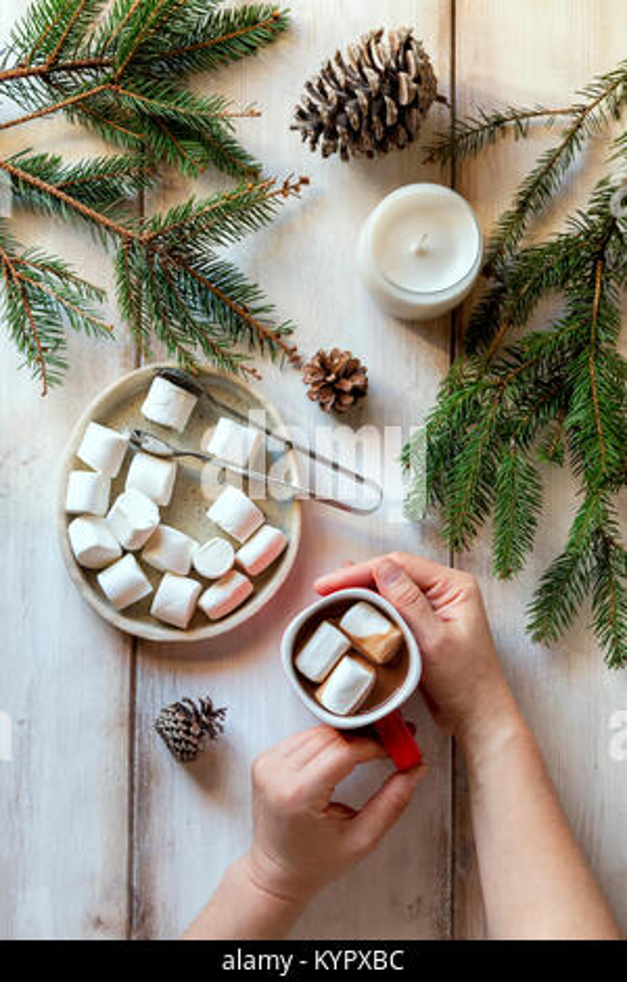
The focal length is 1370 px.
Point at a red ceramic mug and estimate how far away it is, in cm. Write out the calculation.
Location: (381, 713)
Endpoints: (318, 600), (414, 765)
Apparent size = √((414 − 318)² + (765 − 600)²) = 191 px
Physical size ≈ 11.4 cm
Depth = focal length × physical size ÷ apparent size = 1370 × 11.4 ÷ 191 = 81.8 cm
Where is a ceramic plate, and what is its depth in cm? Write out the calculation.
Location: (182, 500)
Endpoints: (164, 366), (193, 640)
Apparent size = √((193 − 164)² + (640 − 366)²) = 276 px
Physical size ≈ 17.4 cm
Depth = focal length × physical size ÷ apparent size = 1370 × 17.4 ÷ 276 = 86.4 cm
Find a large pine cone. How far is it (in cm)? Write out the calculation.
Location: (368, 97)
Endpoints: (304, 141), (427, 55)
Apparent size = √((427 − 304)² + (141 − 55)²) = 150 px
Physical size ≈ 9.0 cm
Depth = focal length × physical size ÷ apparent size = 1370 × 9.0 ÷ 150 = 82.2 cm
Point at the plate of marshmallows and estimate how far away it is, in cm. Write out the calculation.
Location: (176, 506)
Endpoints: (170, 366), (184, 640)
Apparent size = √((184 − 170)² + (640 − 366)²) = 274 px
Physical size ≈ 17.1 cm
Depth = focal length × physical size ÷ apparent size = 1370 × 17.1 ÷ 274 = 85.5 cm
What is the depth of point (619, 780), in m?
0.869
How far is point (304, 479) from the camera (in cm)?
87.5
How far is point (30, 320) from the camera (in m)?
0.834
